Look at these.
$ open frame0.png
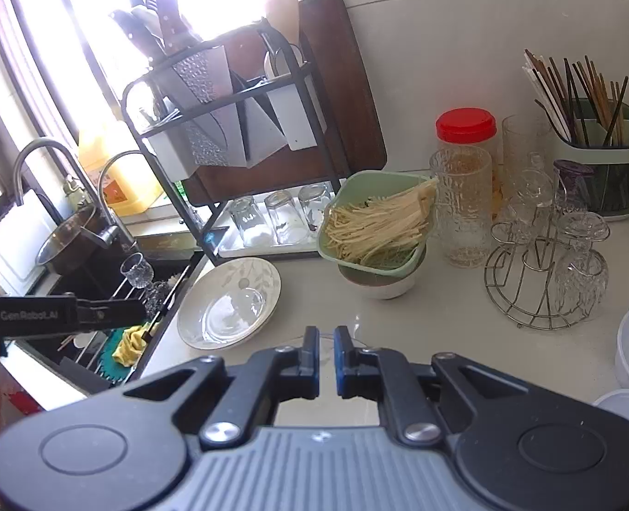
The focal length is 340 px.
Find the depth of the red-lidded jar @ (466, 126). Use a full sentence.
In camera coordinates, the red-lidded jar @ (466, 126) has a depth of 16.4 in.
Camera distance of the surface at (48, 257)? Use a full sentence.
The z-distance from the camera to the surface at (48, 257) is 35.1 in.
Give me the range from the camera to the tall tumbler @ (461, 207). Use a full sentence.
The tall tumbler @ (461, 207) sits 15.3 in from the camera.
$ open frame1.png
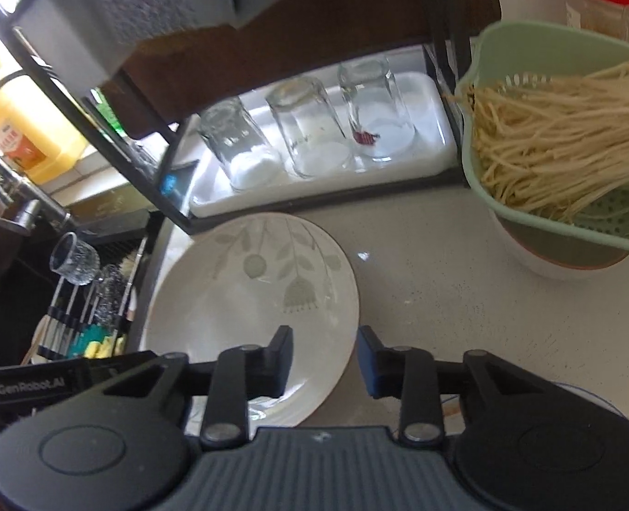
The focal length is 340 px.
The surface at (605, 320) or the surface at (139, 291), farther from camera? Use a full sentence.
Measured from the camera, the farther of the surface at (605, 320) and the surface at (139, 291) is the surface at (139, 291).
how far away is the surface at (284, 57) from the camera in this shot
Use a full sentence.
The distance between the lens and the surface at (284, 57) is 10.3 in.
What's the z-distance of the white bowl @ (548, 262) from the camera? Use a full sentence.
The image puts the white bowl @ (548, 262) at a depth of 6.0 in.
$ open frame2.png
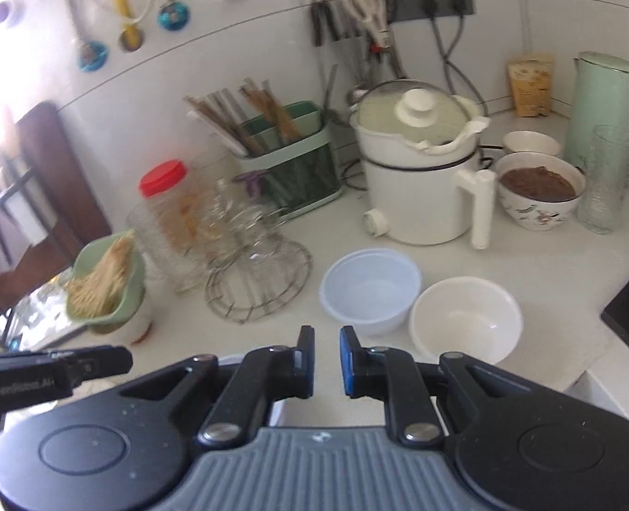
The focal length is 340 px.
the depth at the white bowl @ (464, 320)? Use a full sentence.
In camera coordinates, the white bowl @ (464, 320) has a depth of 14.7 in.
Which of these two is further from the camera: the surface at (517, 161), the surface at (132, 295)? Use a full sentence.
Of the pair the surface at (517, 161) and the surface at (132, 295), the one farther out is the surface at (517, 161).
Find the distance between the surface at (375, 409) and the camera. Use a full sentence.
The surface at (375, 409) appears at a camera distance of 12.9 in.
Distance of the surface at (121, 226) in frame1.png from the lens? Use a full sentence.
The z-distance from the camera to the surface at (121, 226) in frame1.png is 16.9 in.
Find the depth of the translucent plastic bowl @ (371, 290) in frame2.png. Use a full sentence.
Relative to the camera, the translucent plastic bowl @ (371, 290) in frame2.png sits at a depth of 17.6 in.
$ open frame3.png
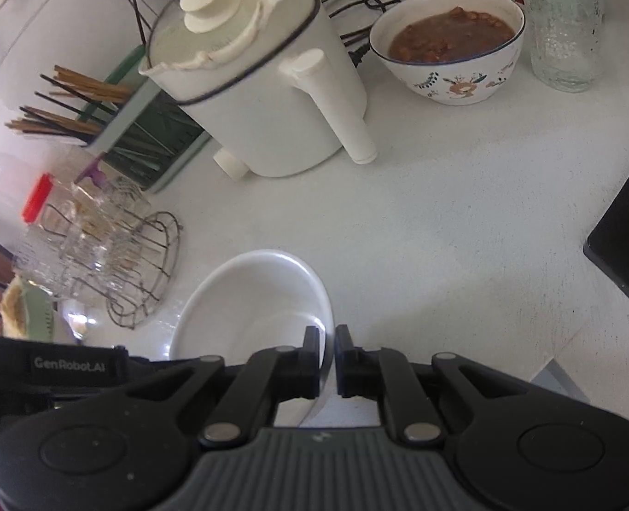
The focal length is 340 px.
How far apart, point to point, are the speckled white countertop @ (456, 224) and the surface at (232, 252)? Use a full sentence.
In the real scene, the speckled white countertop @ (456, 224) and the surface at (232, 252) are separated by 8.7 in, point to point.
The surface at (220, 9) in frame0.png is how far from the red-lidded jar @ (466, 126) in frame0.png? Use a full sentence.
As the crow flies, the red-lidded jar @ (466, 126) in frame0.png to the surface at (220, 9) in frame0.png is 17.6 in.
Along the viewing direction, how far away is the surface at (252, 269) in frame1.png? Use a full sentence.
The image puts the surface at (252, 269) in frame1.png at a depth of 11.6 in.
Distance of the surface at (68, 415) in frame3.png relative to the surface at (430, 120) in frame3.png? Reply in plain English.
Straight-line distance, the surface at (430, 120) in frame3.png to the surface at (68, 415) in frame3.png: 13.3 in.
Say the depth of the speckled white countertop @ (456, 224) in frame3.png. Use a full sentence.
The speckled white countertop @ (456, 224) in frame3.png sits 9.8 in from the camera.
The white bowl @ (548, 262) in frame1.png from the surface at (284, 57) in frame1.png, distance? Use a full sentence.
The distance from the white bowl @ (548, 262) in frame1.png to the surface at (284, 57) in frame1.png is 10.2 in.
